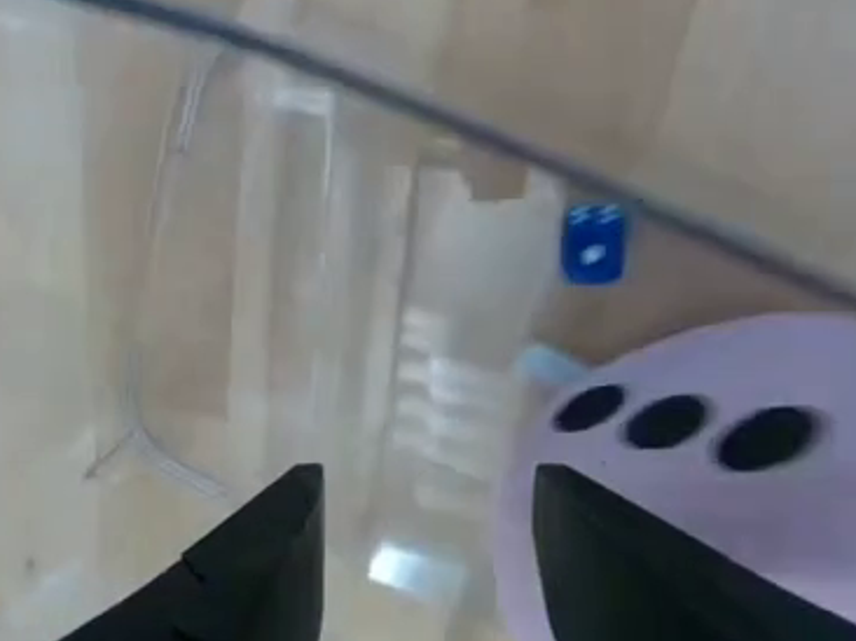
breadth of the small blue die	1.4 cm
